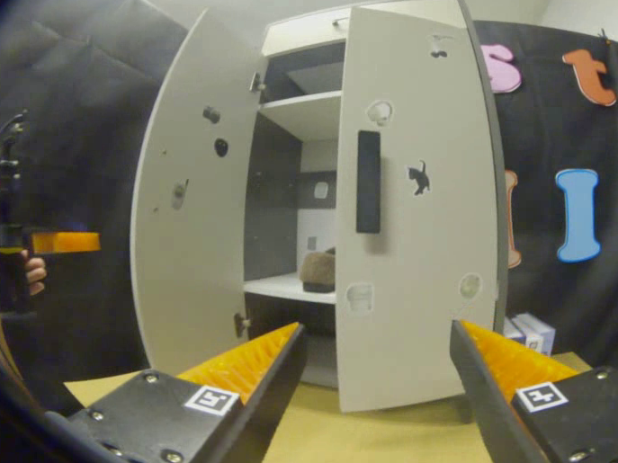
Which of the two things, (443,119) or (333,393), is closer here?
(443,119)

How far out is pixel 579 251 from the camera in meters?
0.55

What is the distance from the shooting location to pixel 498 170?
0.38m

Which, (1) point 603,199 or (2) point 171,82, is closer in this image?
(2) point 171,82

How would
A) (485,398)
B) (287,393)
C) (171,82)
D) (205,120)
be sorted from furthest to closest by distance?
(205,120), (171,82), (287,393), (485,398)

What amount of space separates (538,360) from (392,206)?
328mm

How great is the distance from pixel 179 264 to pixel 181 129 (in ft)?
0.80

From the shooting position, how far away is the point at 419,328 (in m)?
0.40

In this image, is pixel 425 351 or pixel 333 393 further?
pixel 333 393

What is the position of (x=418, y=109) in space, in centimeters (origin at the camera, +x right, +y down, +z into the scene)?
(16.6, -22.0, 39.3)

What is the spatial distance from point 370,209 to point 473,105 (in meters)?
0.29

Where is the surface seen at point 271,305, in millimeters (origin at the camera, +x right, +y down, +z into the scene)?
(-100, 207, 696)

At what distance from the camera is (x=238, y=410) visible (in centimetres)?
7.7

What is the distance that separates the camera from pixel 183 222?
0.45 metres

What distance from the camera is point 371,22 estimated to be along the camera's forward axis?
0.38 meters

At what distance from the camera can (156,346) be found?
0.37m

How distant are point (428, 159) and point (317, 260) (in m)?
0.29

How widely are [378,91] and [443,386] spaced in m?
0.57

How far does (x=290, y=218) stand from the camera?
80.5 centimetres

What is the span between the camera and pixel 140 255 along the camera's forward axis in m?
0.37

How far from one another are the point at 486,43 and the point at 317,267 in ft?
3.10

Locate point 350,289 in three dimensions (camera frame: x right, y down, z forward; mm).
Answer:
(54, 89, 382)

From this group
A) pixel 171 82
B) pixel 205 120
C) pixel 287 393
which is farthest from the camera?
pixel 205 120
